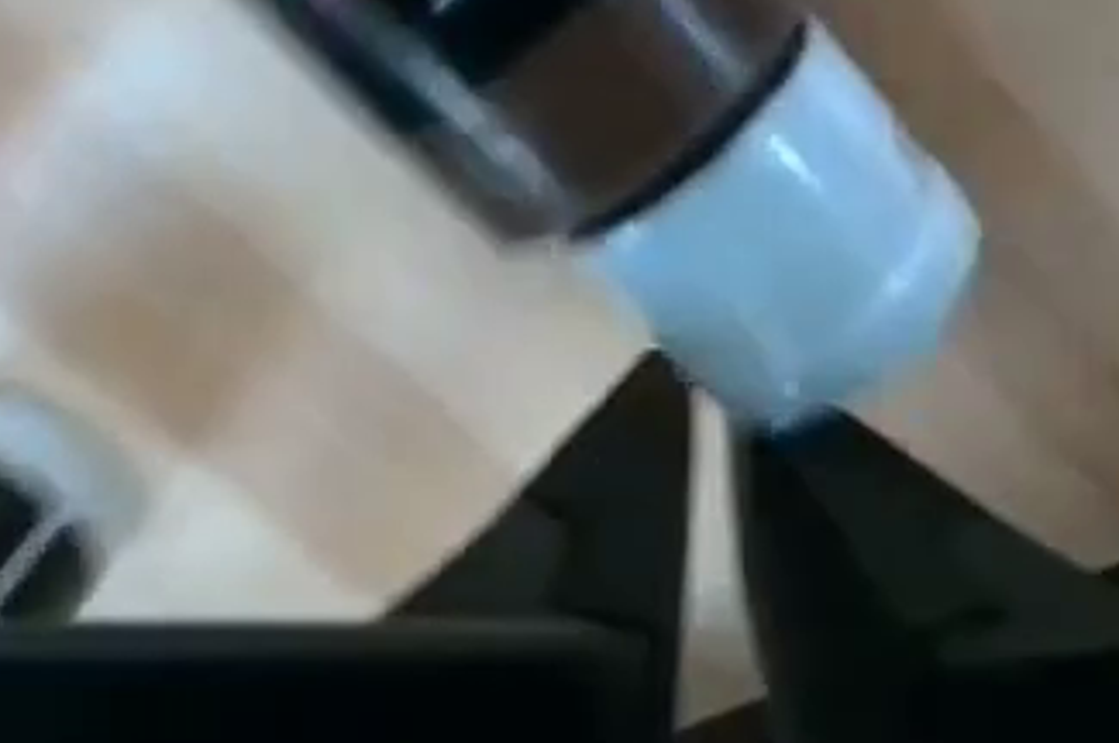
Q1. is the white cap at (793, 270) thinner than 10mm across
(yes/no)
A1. No.

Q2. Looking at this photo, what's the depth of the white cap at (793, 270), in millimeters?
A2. 83

